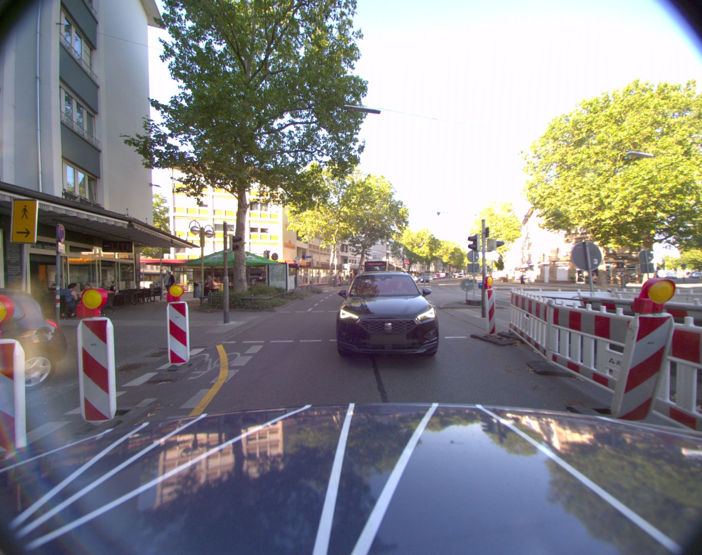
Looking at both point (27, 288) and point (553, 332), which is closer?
point (553, 332)

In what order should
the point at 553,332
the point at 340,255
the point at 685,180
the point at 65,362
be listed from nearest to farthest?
the point at 65,362, the point at 553,332, the point at 685,180, the point at 340,255

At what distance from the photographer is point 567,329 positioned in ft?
11.1

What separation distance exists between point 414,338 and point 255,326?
248 inches

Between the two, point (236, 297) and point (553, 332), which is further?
point (236, 297)

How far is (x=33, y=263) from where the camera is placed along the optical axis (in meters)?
9.20

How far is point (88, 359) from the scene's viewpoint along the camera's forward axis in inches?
92.4

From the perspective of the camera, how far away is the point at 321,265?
40684mm

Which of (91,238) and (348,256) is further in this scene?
(348,256)

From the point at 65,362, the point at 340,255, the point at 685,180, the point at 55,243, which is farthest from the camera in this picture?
the point at 340,255

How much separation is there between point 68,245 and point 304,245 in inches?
1193

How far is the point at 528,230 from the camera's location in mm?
61607

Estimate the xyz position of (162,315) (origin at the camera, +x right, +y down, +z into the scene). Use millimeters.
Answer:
(-3081, 571, 3989)

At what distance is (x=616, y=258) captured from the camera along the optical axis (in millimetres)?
37661

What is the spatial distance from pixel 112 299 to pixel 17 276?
2.45 metres

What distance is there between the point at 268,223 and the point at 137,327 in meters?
26.1

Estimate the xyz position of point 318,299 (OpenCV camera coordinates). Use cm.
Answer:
(-237, 130, 1702)

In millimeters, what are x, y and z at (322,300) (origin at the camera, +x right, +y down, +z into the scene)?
(-1918, 1317, 16088)

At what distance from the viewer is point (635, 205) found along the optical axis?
22657mm

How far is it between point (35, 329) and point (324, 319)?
6965mm

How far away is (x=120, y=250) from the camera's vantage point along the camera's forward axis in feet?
40.7

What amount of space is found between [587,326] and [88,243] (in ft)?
58.2

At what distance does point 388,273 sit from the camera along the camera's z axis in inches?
985
